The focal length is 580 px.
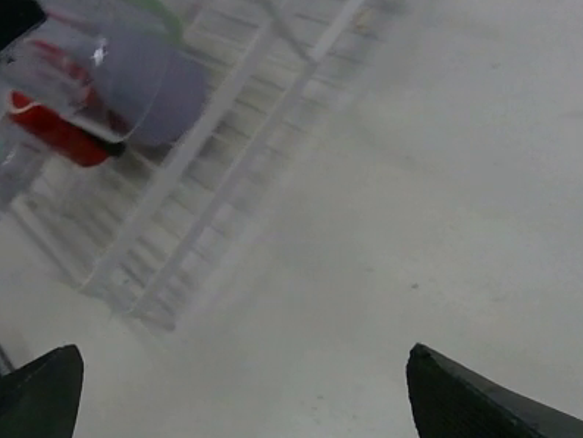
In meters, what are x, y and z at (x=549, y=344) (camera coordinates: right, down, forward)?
(0.149, 0.073, 0.338)

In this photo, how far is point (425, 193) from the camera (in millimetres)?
419

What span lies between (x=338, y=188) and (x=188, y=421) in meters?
0.21

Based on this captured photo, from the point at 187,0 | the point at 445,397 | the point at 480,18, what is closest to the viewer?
the point at 445,397

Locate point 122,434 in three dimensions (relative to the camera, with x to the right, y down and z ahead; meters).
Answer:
(-0.139, 0.177, 0.453)

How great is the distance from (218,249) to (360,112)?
16.1 cm

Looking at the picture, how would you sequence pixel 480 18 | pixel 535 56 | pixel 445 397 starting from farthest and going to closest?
pixel 480 18 → pixel 535 56 → pixel 445 397

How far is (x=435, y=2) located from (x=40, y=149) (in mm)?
373

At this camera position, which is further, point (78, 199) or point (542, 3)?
point (78, 199)

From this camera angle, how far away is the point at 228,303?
459 millimetres

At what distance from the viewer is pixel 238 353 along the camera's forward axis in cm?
43.5

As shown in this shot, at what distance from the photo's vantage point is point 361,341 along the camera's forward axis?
392mm

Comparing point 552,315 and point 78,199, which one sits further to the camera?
point 78,199

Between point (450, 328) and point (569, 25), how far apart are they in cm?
22.6

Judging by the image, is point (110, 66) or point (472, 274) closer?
point (472, 274)

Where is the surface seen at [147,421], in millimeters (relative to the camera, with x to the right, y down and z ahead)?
(-116, 163, 448)

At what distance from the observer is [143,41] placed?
45.9cm

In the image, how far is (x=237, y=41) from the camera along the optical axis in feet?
1.94

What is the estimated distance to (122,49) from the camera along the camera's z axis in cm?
44.9

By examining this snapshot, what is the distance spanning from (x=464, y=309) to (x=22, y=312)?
447mm

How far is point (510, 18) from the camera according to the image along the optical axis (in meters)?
0.45

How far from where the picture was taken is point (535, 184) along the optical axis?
0.39m

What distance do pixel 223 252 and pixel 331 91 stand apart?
16.2 cm
